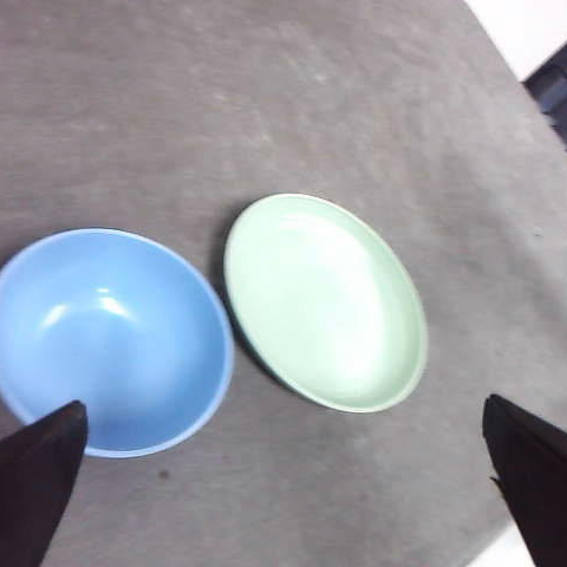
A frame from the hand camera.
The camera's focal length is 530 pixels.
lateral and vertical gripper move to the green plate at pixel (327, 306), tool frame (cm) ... right by 3.4; down by 10.9
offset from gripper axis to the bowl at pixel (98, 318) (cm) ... left by 12.5; down by 7.3
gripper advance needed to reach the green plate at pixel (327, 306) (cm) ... 32.1
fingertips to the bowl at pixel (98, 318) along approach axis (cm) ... 21.7
